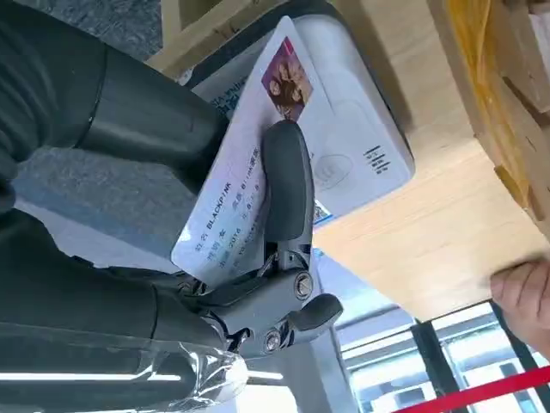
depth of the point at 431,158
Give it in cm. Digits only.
24.6
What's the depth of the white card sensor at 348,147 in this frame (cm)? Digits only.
17.6
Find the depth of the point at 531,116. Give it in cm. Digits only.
10.6
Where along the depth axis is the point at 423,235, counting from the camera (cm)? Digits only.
34.1
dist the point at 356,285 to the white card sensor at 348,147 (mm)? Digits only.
2270
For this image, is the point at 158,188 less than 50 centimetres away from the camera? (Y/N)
N
